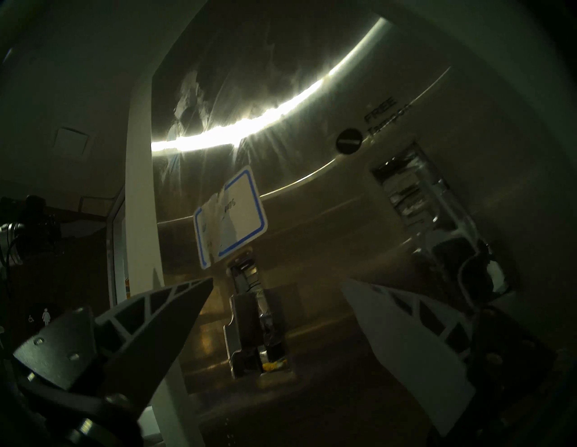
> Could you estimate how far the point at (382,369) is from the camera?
Depth: 9.7 cm.
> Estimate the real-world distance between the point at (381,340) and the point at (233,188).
About 14.8 cm, straight-line.
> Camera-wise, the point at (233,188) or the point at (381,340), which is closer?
The point at (381,340).
